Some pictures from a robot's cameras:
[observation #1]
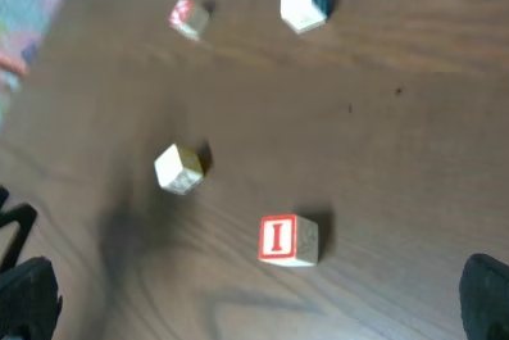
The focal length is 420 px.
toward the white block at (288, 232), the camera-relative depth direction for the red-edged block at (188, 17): closer
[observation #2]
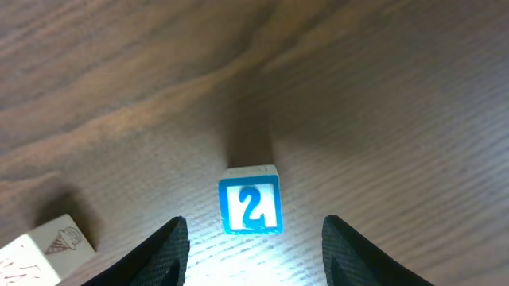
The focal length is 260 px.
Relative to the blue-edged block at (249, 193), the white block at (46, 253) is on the left in the image.
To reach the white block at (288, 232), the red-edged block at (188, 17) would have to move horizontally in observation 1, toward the right.
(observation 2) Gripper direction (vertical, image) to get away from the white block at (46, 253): up.
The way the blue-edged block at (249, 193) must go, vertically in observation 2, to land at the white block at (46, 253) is down.
